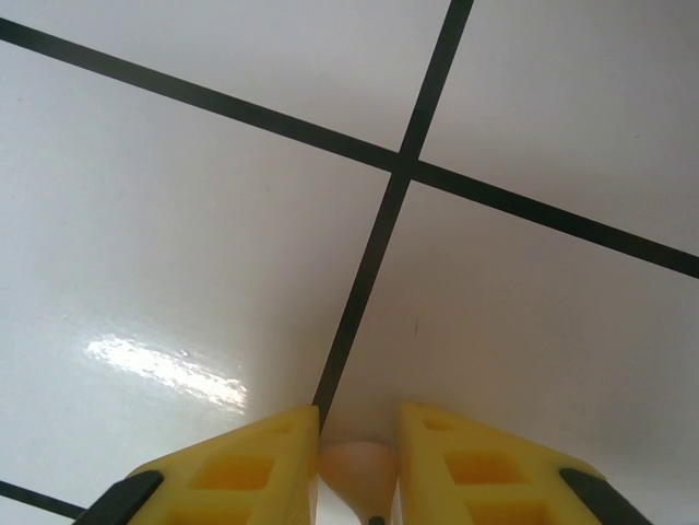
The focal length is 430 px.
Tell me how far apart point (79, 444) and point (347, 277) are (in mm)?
73

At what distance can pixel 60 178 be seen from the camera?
0.087 m

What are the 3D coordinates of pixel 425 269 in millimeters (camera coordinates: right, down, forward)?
(15, 1, 86)

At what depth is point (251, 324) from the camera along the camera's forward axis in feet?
0.296

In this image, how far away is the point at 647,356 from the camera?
0.087 meters

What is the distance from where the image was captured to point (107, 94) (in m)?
0.083

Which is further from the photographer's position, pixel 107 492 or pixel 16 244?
pixel 16 244

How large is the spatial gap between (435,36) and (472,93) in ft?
0.040

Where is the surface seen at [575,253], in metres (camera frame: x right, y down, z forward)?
(0.044, -0.003, 0.084)

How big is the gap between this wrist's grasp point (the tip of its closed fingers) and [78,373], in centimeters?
6.3

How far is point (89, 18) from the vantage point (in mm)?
81

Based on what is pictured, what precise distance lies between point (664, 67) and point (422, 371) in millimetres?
73

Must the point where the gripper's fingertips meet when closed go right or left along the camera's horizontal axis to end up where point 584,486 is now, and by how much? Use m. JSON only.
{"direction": "right", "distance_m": 0.030}

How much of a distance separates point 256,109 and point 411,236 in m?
0.039

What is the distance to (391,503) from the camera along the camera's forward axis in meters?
0.090

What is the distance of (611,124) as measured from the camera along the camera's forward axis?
8.0 centimetres

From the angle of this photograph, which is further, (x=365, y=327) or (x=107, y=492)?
(x=365, y=327)

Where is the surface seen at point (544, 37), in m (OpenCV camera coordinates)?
(0.035, -0.042, 0.078)

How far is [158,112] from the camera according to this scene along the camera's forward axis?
0.273ft

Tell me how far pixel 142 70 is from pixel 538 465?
97mm

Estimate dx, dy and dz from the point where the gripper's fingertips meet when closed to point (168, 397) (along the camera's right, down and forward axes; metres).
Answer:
(-0.042, -0.006, 0.001)

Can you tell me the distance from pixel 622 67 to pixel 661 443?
0.251ft

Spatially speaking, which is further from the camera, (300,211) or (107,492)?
(300,211)

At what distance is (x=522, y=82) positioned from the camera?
0.079 metres
